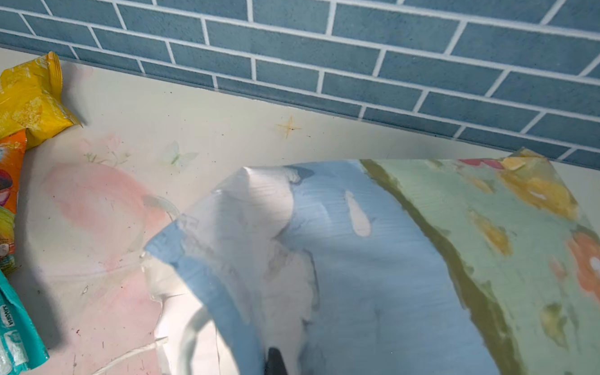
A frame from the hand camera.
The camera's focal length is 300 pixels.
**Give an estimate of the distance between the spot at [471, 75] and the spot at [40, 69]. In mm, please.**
532

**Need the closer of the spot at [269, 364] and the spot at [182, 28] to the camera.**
spot at [269, 364]

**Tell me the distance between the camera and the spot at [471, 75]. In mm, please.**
367

